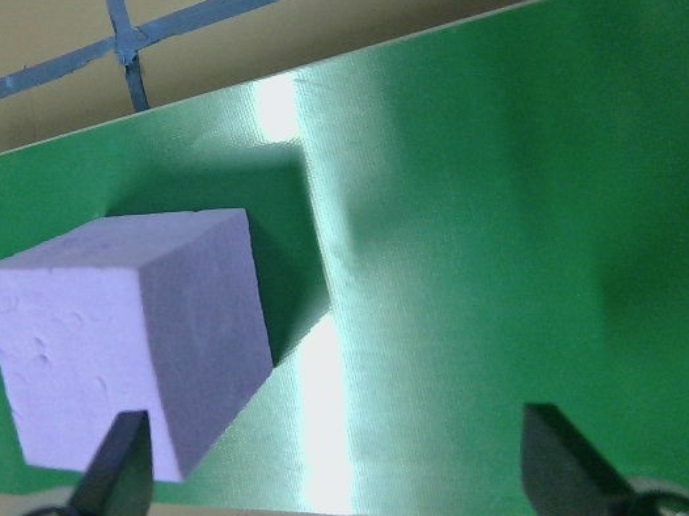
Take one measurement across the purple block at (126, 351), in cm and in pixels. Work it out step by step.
True size ≈ 8.2 cm
Opposite edges: (2, 373), (264, 327)
Size in pixels = √((264 − 2)² + (373 − 327)²) = 266 px
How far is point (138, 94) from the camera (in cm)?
28.5
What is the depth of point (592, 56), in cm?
15.2
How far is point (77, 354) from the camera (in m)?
0.172
